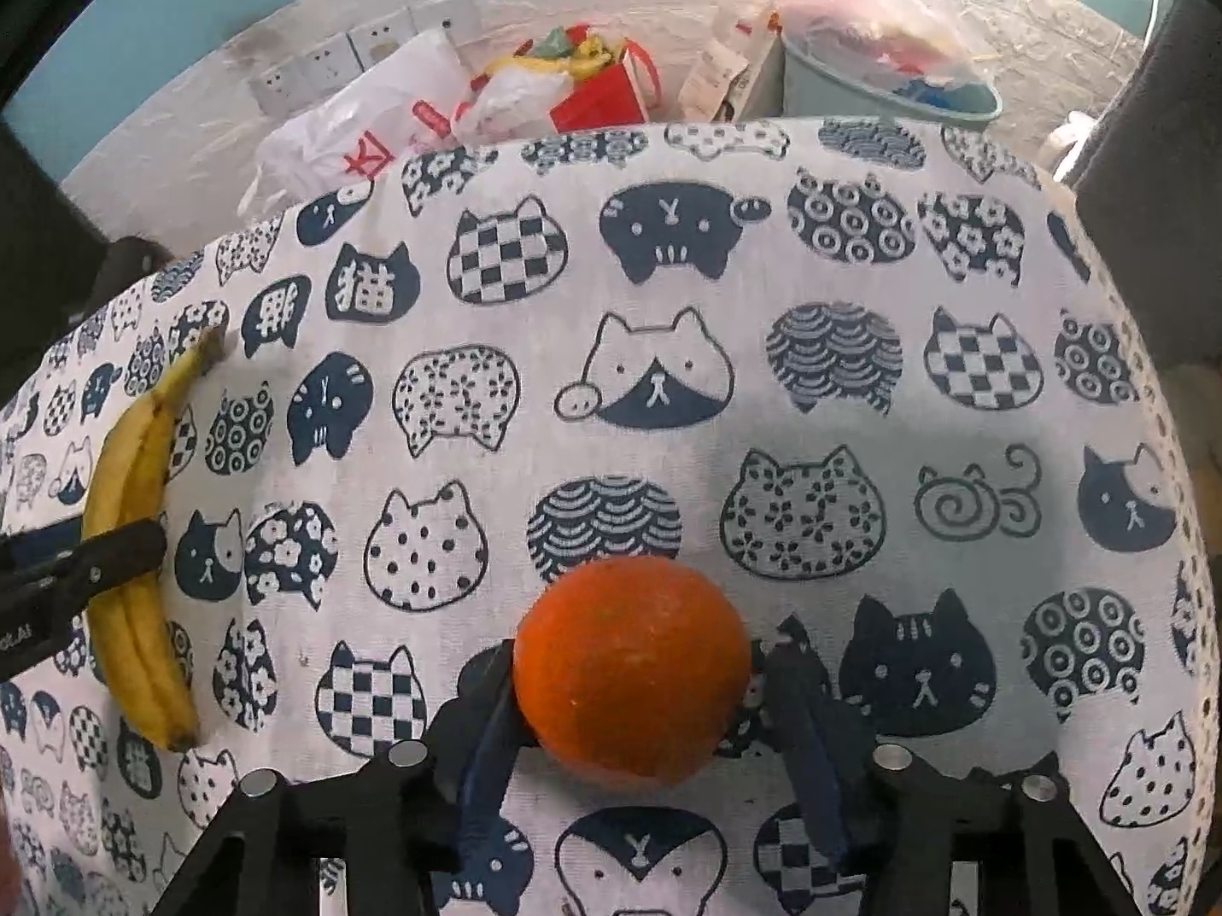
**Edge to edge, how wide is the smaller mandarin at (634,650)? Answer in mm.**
~46 millimeters

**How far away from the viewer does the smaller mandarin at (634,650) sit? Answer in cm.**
~9.2 centimeters

